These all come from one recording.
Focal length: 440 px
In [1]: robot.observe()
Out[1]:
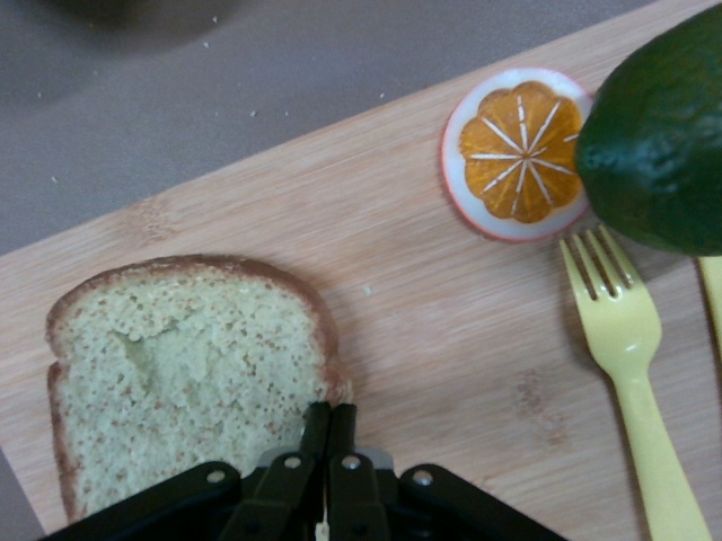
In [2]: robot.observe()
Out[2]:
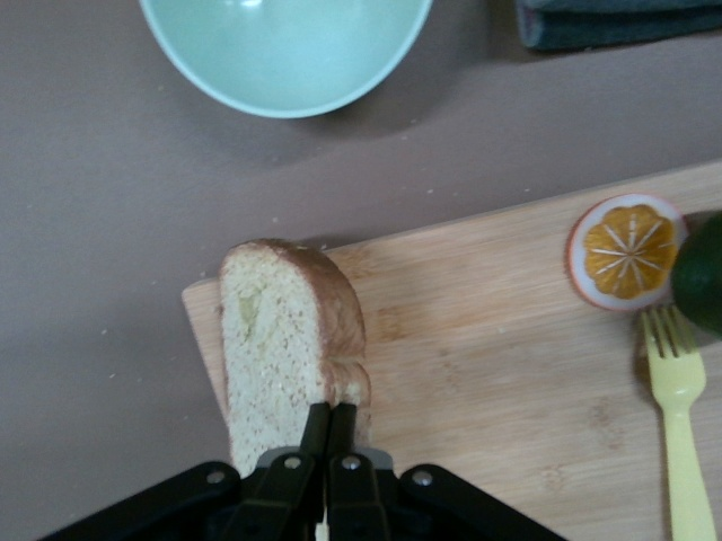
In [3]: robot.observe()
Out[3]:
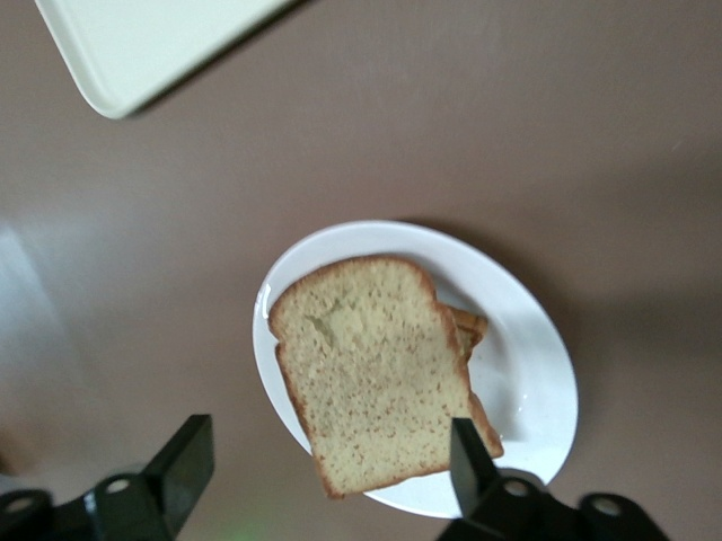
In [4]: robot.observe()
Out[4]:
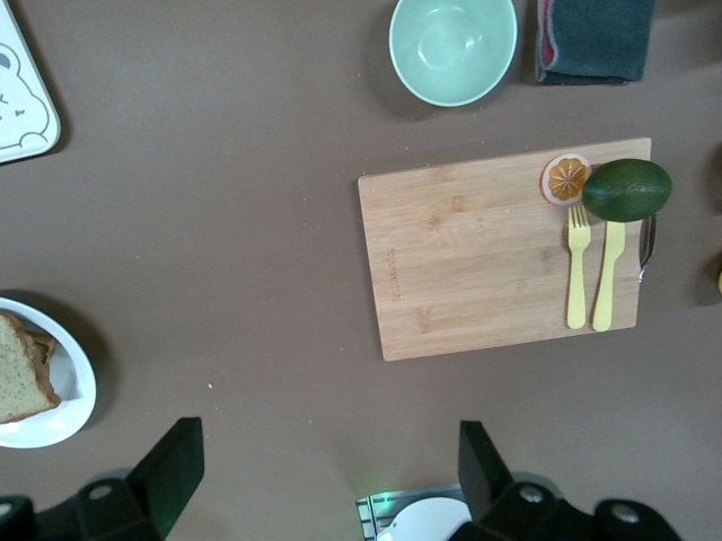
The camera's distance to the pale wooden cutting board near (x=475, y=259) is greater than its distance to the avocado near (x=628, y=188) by 9 cm.
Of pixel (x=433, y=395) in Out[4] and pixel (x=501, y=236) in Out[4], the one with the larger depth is pixel (x=433, y=395) in Out[4].
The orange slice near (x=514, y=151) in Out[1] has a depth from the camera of 15 cm.
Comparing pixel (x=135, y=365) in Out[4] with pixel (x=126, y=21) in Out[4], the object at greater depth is pixel (x=135, y=365) in Out[4].
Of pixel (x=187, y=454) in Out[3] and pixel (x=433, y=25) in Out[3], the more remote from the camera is pixel (x=433, y=25) in Out[3].
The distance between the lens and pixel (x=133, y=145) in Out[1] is 17 cm.
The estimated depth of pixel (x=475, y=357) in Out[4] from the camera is 58 cm.
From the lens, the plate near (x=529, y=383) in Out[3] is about 26 cm away.
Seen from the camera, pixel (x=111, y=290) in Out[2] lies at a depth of 26 cm.
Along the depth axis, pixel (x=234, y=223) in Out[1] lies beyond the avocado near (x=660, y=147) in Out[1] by 6 cm.
